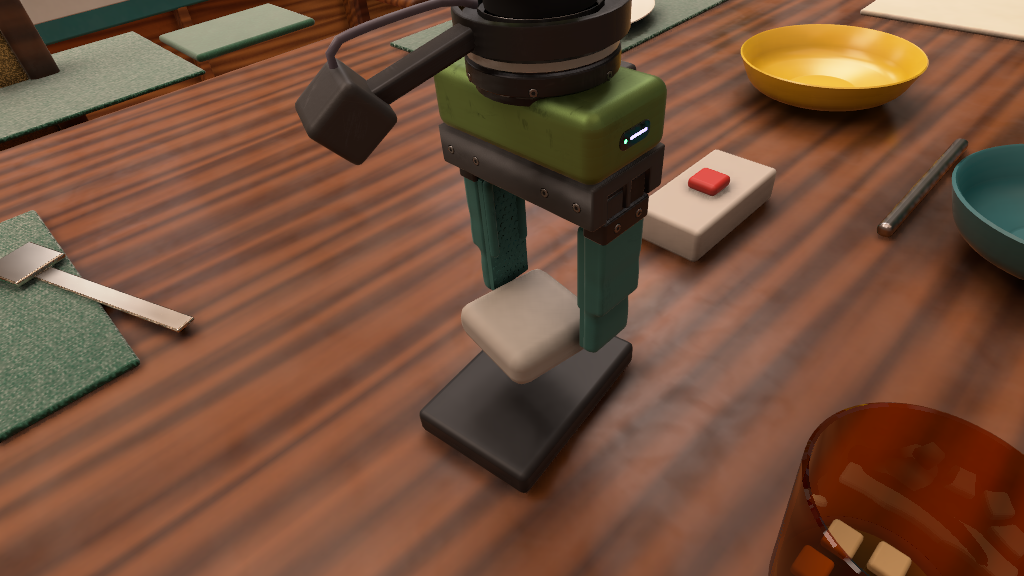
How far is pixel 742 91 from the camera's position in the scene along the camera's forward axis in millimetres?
685

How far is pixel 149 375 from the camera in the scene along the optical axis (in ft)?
1.375

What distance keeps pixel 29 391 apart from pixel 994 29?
1.059m

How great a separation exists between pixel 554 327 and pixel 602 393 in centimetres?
7.7

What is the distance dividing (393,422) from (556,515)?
0.117 m

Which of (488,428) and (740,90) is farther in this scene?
(740,90)

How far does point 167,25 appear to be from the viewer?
7.655 ft

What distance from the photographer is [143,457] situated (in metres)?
0.367

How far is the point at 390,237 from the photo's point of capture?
522mm

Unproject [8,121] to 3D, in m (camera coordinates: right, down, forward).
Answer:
(-0.640, -0.212, 0.765)

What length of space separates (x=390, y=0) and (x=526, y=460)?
218.5 centimetres

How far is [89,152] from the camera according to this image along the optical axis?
0.693 meters

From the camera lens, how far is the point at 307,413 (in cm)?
38.3

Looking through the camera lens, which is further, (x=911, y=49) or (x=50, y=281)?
(x=911, y=49)

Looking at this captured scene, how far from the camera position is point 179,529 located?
330mm

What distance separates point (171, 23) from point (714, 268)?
8.525 feet

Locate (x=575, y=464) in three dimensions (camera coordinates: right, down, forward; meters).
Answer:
(0.036, 0.100, 0.341)

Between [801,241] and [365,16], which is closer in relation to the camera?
[801,241]

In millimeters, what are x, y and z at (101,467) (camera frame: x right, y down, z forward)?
(-248, 109, 364)

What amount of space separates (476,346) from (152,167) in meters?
0.468

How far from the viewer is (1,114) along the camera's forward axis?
2.573 ft

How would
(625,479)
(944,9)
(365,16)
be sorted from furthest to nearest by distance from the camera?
1. (365,16)
2. (944,9)
3. (625,479)

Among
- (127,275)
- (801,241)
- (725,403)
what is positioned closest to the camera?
(725,403)
